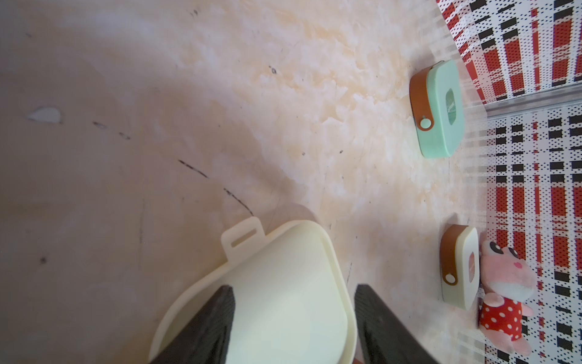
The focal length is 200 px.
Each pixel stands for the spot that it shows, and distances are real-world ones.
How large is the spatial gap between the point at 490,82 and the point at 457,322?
558mm

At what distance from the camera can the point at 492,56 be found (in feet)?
1.531

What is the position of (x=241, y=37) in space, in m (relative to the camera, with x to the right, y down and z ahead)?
(-0.027, -0.073, 0.110)

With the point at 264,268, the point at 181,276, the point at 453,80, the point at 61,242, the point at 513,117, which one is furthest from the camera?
the point at 513,117

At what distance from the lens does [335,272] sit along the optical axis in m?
0.150

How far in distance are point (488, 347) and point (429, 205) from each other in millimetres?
570

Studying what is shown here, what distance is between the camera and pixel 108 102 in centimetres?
7.7

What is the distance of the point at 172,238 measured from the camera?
9.0 cm

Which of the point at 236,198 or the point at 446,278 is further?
the point at 446,278

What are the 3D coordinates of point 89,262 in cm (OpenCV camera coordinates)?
(-7.1, 2.7, 7.4)

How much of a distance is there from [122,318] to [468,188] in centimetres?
56.0

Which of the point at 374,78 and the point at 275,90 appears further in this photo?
the point at 374,78

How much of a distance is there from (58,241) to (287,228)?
0.314 feet

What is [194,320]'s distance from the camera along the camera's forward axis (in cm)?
7.2

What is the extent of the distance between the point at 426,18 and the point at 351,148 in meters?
0.265

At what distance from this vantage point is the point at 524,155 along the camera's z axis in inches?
22.09

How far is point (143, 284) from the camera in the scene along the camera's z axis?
8.3cm

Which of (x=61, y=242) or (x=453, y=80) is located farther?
(x=453, y=80)

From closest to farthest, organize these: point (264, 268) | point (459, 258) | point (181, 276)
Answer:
point (181, 276) < point (264, 268) < point (459, 258)

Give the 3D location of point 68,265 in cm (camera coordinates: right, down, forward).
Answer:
(-7.5, 2.7, 7.0)

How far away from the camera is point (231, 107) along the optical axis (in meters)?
0.106

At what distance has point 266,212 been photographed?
0.119 metres

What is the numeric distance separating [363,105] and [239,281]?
0.163 meters
